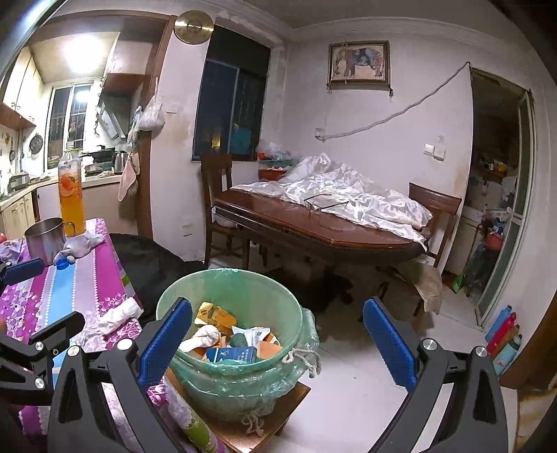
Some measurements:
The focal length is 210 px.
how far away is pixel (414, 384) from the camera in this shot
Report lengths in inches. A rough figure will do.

about 2 inches

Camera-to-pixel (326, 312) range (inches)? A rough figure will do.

about 55 inches

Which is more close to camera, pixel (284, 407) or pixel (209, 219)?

pixel (284, 407)

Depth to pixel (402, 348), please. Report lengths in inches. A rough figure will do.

about 3 inches

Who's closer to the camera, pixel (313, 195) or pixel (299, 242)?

pixel (299, 242)

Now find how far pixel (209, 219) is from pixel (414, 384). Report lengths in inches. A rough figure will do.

about 67 inches

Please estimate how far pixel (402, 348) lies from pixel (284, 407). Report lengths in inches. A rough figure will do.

about 19 inches

